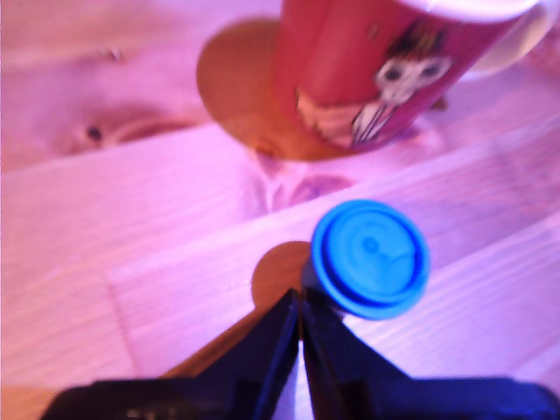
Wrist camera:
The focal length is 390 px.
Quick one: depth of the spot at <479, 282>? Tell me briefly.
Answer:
Around 0.173m.
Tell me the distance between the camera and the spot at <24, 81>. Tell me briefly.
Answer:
0.163m or so.
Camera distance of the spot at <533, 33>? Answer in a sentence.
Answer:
The depth is 0.165m.
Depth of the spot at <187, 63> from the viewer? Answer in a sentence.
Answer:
I'd say 0.185m.
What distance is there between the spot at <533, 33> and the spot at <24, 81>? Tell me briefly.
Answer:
Somewhere around 0.211m.
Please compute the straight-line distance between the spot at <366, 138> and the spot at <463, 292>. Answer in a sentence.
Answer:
They're about 0.078m apart.
